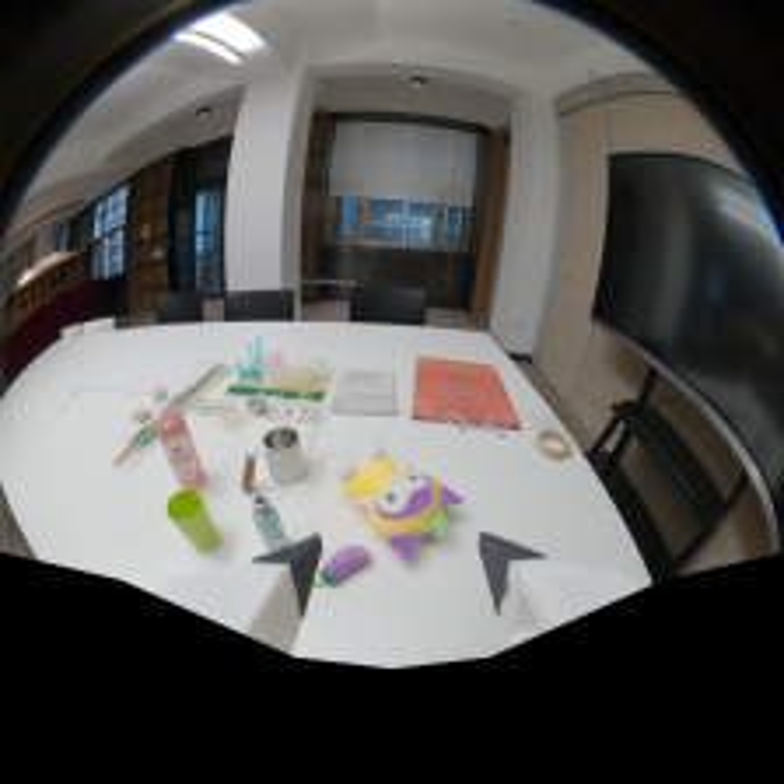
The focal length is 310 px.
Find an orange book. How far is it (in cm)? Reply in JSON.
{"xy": [467, 393], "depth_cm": 89.1}
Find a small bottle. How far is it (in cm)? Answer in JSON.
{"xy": [267, 519], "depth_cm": 38.0}
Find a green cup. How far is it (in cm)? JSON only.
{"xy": [194, 519], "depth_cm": 35.5}
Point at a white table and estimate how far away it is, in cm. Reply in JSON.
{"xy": [561, 509], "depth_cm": 53.0}
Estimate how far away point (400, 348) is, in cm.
121.1
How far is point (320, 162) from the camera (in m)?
3.675
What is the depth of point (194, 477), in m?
0.489
